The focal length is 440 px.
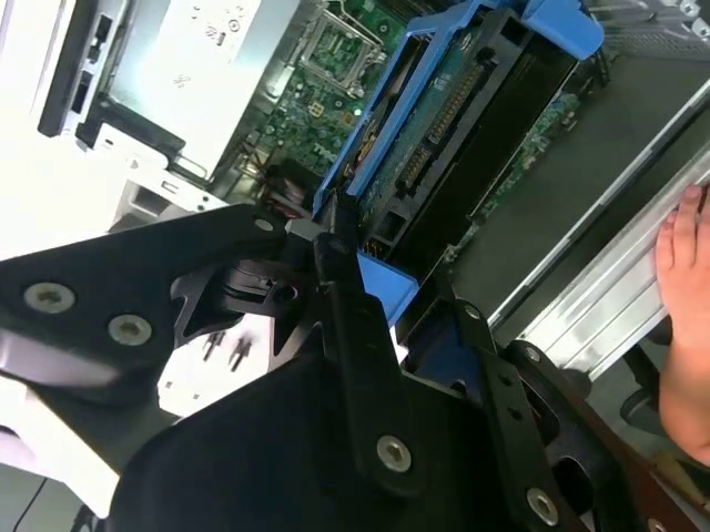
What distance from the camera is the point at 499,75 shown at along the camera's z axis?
11.1 centimetres

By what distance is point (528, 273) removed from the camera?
33.0cm

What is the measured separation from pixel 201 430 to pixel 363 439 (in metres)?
0.023

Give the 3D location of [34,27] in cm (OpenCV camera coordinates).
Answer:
(-28.6, -21.3, 39.1)

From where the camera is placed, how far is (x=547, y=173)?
1.311ft

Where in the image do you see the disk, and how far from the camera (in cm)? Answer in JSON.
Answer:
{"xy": [444, 121], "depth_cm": 11.9}

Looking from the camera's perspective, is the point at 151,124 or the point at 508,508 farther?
the point at 151,124

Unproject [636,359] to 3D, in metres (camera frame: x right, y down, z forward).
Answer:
(0.571, 0.193, 0.879)

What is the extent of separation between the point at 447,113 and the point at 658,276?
524 millimetres

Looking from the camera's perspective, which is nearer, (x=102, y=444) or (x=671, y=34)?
(x=102, y=444)

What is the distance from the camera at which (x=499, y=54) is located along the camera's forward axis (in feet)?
0.360

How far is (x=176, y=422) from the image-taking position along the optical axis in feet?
0.204

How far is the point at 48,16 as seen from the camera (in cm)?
38.8

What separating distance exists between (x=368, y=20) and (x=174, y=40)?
18.7 cm

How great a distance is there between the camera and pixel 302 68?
391 millimetres

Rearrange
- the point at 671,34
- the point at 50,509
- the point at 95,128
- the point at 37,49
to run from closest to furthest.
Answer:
the point at 95,128
the point at 671,34
the point at 37,49
the point at 50,509

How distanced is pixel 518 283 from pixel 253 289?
271 mm

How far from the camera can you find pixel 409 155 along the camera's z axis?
12.6 centimetres
